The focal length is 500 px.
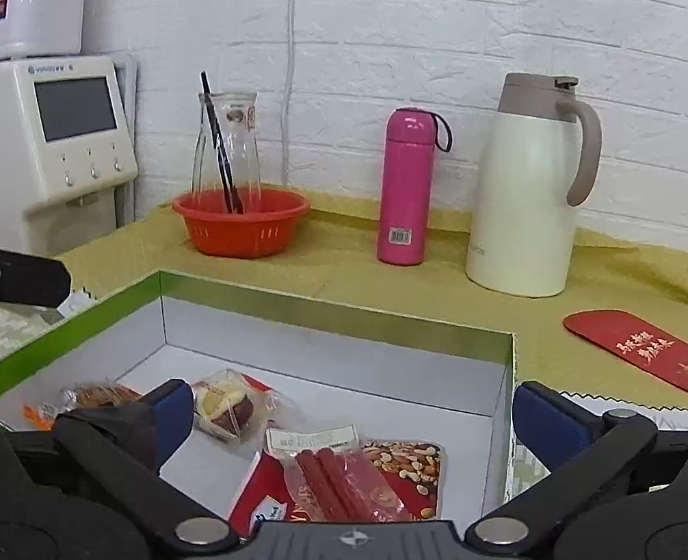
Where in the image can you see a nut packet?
(412, 462)

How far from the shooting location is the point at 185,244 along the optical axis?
68.0 centimetres

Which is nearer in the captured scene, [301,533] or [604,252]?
[301,533]

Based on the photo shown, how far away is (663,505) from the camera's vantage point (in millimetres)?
52

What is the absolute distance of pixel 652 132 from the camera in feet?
1.874

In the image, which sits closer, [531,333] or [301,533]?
[301,533]

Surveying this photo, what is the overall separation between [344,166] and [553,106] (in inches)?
12.51

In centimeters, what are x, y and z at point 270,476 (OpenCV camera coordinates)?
(-4.0, 10.6, 26.0)

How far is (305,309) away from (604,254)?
46.2 centimetres

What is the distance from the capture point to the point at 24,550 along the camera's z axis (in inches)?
1.72

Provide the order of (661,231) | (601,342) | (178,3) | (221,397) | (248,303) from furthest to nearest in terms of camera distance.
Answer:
(178,3), (661,231), (601,342), (248,303), (221,397)

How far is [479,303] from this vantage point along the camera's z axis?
558 millimetres

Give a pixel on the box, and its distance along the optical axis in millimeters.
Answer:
(333, 317), 356 millimeters

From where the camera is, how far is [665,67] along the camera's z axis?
53.6cm

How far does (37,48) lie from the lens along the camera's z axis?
2.047ft

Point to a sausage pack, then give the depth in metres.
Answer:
(333, 473), 0.258 metres

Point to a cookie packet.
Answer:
(101, 395)

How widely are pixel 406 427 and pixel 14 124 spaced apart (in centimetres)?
66.7

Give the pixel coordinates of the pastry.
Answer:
[223,404]

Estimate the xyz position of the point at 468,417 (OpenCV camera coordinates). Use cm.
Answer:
(8.7, 9.7, 34.3)

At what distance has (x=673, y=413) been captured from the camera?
13.35 inches

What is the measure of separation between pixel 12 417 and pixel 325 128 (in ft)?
1.903
